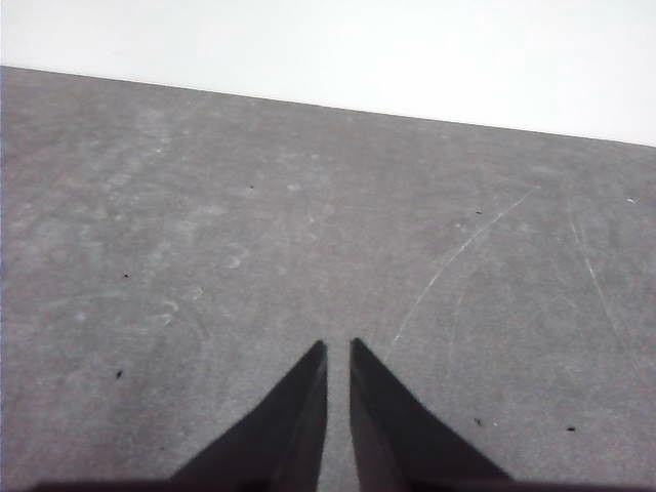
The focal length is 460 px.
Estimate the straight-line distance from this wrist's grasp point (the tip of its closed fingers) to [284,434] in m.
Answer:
0.05

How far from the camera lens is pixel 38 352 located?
0.845ft

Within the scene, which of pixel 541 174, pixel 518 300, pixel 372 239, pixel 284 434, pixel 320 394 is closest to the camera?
pixel 284 434

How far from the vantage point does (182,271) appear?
33.1 centimetres

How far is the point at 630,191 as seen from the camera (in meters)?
0.55

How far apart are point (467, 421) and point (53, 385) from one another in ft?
0.72

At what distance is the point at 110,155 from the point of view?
468 mm

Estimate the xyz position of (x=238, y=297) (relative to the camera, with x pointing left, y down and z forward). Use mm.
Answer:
(67, 36, 315)

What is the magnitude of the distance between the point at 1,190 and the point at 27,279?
0.13 metres

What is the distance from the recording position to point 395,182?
0.49 meters

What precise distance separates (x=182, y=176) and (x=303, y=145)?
0.16 m

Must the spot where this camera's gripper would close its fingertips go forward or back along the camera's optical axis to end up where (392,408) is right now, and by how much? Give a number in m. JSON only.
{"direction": "back", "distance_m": 0.037}

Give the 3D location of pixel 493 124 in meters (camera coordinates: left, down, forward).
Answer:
(-0.231, -0.177, 0.682)

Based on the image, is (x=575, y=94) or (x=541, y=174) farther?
(x=575, y=94)

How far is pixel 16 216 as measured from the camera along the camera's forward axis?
361 mm

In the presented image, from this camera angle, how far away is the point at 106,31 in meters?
0.63

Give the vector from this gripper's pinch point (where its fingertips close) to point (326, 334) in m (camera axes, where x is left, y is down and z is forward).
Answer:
(0.007, 0.028, 0.173)

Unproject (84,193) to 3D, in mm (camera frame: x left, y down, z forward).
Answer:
(217, -44, 401)

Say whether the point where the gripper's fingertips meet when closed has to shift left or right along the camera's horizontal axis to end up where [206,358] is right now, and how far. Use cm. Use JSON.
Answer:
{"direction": "left", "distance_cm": 7.6}

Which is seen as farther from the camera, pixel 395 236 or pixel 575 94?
pixel 575 94

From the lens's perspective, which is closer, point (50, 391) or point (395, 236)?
point (50, 391)

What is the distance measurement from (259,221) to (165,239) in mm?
79

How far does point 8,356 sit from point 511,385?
287 mm

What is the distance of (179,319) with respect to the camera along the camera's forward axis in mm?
292

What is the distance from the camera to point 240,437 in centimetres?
7.7

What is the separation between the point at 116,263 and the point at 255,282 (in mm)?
99

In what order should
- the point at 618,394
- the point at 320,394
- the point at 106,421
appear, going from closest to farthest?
the point at 320,394
the point at 106,421
the point at 618,394
